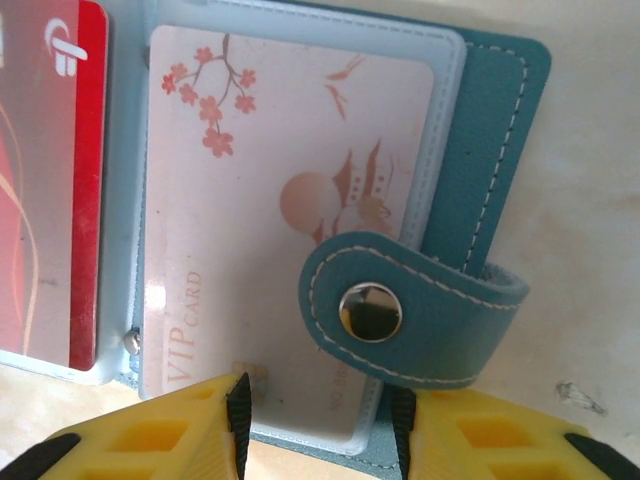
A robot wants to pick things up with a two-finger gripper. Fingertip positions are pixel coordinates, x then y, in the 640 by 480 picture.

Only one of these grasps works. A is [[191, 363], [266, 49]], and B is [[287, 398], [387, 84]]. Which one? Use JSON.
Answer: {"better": "B", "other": "misses"}

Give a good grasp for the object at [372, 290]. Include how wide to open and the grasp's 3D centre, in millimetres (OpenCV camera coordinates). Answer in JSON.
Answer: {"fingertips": [[350, 382], [461, 184]], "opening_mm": 46, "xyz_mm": [16, 9, 76]}

